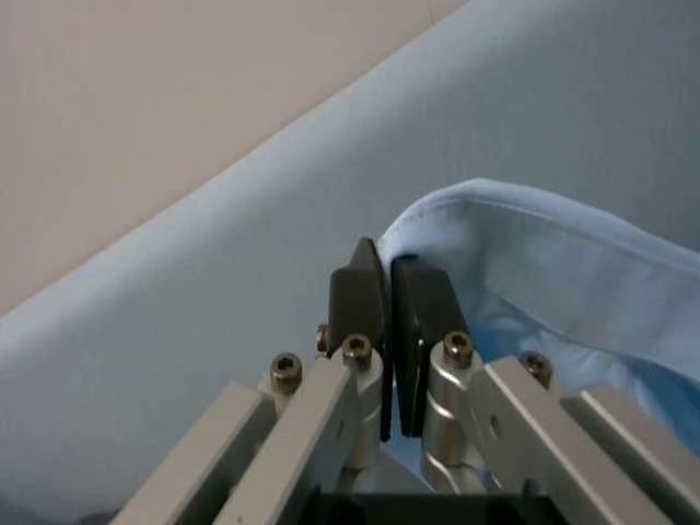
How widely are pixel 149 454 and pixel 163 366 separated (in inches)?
7.75

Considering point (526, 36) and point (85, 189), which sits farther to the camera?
point (85, 189)

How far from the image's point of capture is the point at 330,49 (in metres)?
0.452

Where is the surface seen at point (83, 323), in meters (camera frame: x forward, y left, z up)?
(0.563, 0.417, -0.067)

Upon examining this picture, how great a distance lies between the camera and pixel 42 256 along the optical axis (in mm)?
603

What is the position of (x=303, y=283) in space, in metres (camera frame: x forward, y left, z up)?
(0.507, 0.060, -0.019)

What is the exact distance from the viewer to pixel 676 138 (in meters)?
0.398

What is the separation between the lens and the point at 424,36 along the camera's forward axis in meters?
0.419

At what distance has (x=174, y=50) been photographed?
458mm

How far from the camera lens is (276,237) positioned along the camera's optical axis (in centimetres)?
48.5

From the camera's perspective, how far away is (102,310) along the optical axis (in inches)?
21.74

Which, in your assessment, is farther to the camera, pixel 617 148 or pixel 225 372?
pixel 225 372

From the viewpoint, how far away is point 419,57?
1.361ft

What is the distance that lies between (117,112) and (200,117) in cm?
11.8

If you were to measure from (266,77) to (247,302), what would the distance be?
24.0cm

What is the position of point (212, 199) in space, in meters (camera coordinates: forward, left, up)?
(0.508, 0.190, 0.072)

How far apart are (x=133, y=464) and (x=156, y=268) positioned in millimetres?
374

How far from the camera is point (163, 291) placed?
0.530m

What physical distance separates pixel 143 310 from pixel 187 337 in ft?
0.234

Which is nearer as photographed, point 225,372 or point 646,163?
point 646,163

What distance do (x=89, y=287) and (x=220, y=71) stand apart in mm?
339
